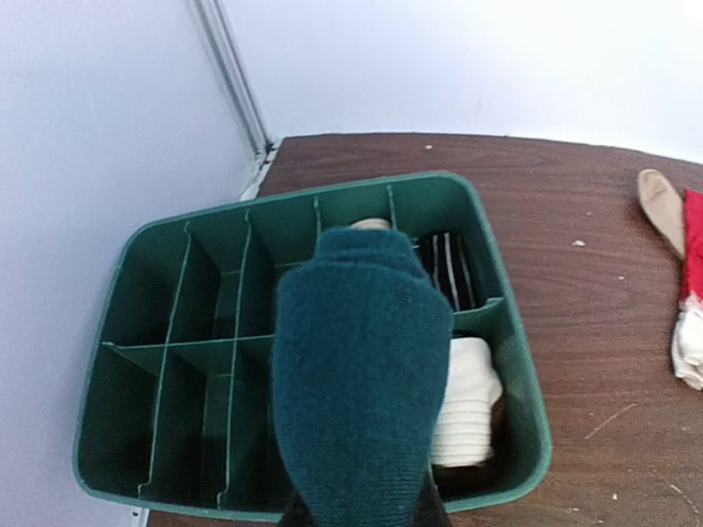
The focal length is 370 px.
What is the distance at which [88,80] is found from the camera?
0.22 meters

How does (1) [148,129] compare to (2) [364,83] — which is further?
(2) [364,83]

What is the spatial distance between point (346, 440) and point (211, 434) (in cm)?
26.3

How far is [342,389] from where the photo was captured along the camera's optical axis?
6.2cm

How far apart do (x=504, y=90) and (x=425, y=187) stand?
0.22 m

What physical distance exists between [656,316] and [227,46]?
0.56 m

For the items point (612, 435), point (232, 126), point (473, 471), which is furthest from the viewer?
point (232, 126)

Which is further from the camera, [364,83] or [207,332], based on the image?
[364,83]

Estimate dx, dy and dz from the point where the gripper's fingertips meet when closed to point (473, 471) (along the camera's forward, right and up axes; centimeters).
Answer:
(10.5, 6.8, -6.9)

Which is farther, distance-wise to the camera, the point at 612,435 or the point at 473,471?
the point at 612,435

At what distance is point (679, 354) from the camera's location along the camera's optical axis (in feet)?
0.77

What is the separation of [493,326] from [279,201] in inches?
7.56

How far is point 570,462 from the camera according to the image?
220 mm

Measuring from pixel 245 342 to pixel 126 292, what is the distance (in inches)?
5.26

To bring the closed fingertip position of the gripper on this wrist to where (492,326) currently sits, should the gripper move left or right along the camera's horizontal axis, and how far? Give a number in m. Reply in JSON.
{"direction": "right", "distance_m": 0.088}

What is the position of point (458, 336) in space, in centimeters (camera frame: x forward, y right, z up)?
(24.3, 6.6, -4.2)

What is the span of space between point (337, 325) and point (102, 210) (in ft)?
0.98

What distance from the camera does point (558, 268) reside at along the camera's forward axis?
1.029 feet

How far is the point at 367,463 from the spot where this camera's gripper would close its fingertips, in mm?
38

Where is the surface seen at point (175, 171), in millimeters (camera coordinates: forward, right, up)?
(354, -201, 111)

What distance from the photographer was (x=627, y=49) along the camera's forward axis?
303 mm

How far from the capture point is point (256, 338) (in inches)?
9.52

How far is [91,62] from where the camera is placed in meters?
0.22

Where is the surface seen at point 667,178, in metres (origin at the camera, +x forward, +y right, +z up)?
(0.359, 0.401, 0.126)

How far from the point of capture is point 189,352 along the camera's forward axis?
10.07 inches

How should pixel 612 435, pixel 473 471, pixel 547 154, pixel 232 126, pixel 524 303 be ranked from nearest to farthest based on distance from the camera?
pixel 473 471, pixel 612 435, pixel 524 303, pixel 547 154, pixel 232 126

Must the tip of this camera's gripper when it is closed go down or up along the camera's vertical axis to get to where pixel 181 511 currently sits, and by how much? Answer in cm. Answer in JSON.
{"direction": "down", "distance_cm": 8.2}
